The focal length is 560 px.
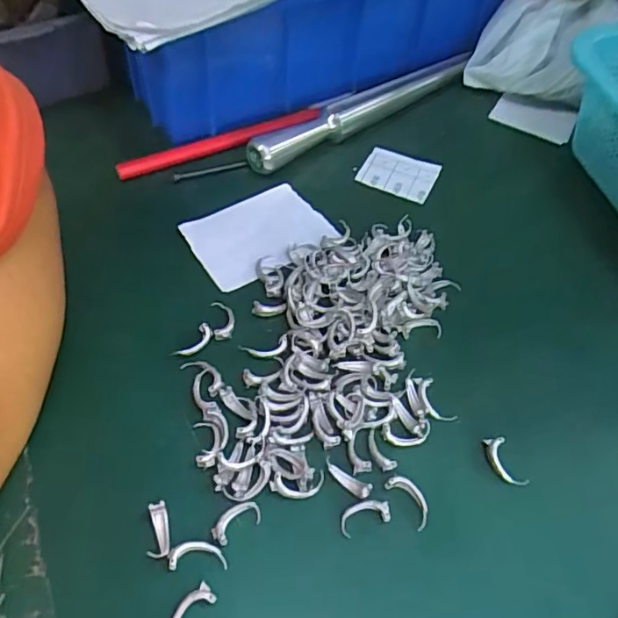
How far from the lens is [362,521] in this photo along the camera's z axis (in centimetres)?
22.9

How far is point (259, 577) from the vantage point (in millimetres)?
216

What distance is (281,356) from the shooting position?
26.8cm

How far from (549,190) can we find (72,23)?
0.32 metres

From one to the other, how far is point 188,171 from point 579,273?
0.788 ft

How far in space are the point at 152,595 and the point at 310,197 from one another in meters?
0.23

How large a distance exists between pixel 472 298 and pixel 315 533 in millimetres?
149

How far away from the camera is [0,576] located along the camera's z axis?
0.692 ft

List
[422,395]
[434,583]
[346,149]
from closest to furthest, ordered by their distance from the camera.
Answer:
[434,583], [422,395], [346,149]

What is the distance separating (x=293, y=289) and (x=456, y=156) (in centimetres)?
16.1

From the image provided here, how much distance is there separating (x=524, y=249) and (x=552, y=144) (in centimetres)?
11.2

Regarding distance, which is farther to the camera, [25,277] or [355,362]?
[355,362]

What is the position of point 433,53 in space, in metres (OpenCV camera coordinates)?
(0.087, -0.179, 0.393)

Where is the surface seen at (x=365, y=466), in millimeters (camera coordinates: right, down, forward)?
(24, 67, 240)

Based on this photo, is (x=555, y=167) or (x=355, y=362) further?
(x=555, y=167)

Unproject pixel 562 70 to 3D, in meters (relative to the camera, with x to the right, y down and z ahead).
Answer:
(0.167, -0.157, 0.371)

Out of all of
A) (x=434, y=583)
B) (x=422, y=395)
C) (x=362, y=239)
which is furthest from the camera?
(x=362, y=239)

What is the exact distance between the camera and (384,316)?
279 millimetres

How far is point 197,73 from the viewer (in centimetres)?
41.8

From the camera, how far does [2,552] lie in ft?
0.71

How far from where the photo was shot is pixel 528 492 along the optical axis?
0.788ft

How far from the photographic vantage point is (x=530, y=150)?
0.39 m

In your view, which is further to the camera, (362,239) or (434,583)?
(362,239)
